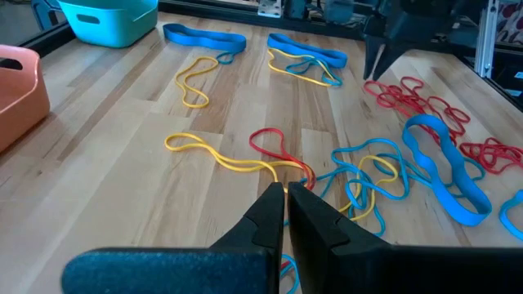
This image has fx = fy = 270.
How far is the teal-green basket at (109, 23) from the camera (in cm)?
41.4
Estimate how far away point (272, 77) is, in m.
0.40
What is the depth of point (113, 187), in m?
0.22
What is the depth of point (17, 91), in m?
0.28
